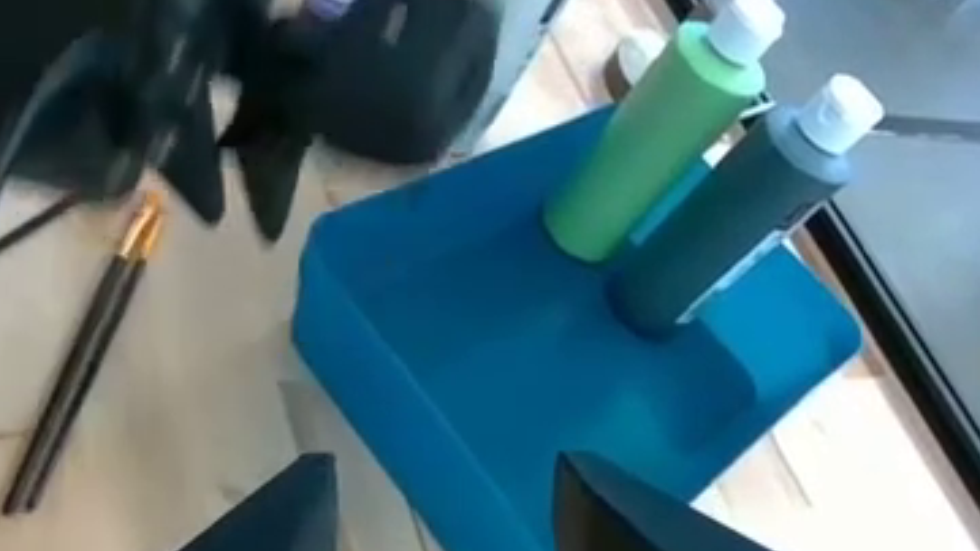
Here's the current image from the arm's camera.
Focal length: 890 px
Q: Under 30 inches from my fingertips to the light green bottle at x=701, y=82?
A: yes
